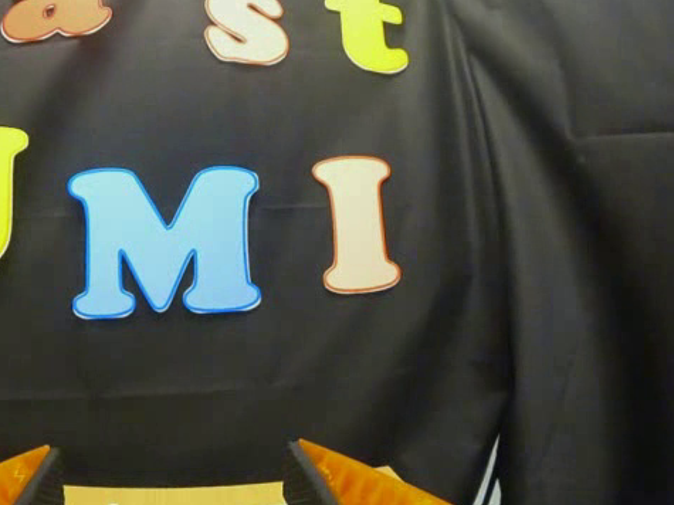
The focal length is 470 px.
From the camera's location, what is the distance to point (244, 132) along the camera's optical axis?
0.849m

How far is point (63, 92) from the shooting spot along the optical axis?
26.87 inches

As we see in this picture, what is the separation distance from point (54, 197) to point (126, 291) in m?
0.232

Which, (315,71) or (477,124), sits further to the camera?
(477,124)

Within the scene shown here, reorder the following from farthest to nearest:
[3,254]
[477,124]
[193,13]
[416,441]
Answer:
[477,124] > [416,441] > [193,13] > [3,254]

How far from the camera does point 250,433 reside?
0.821 metres

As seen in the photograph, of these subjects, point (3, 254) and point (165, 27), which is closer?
point (3, 254)

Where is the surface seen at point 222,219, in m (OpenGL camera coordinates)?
(-0.209, 0.070, -0.815)

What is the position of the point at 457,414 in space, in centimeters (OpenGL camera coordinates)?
(29.5, -39.0, -93.9)

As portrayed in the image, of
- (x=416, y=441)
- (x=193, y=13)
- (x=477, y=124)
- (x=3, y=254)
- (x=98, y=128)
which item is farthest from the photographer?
(x=477, y=124)

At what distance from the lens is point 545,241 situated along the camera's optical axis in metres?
0.929

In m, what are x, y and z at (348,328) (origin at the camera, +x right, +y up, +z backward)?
(0.028, -0.171, -0.918)

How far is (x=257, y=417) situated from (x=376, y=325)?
32.0 cm

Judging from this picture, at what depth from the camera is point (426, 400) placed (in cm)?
97.2

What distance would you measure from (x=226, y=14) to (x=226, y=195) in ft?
1.539

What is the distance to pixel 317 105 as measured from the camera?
36.71 inches

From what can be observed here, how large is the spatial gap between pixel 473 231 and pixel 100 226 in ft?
2.664

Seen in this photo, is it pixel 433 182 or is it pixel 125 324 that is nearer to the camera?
pixel 125 324

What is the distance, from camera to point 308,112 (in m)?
0.921

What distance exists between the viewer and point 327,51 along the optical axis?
96.5cm

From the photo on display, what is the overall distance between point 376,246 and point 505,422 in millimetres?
525

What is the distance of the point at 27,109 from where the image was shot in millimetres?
650

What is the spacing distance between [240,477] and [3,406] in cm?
49.4
